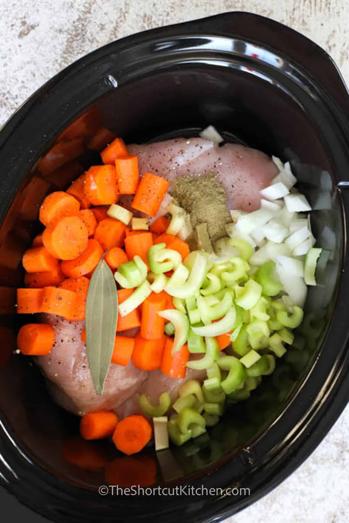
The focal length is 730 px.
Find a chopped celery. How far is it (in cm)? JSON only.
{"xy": [178, 326], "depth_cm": 52.9}
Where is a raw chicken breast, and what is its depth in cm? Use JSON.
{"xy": [208, 161], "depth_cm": 55.4}
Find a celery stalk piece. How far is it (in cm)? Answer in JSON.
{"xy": [191, 280], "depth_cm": 52.5}
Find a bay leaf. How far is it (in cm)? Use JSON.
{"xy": [101, 322], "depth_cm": 52.1}
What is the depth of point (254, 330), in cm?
52.8
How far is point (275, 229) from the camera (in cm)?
53.6
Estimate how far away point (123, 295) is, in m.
0.528
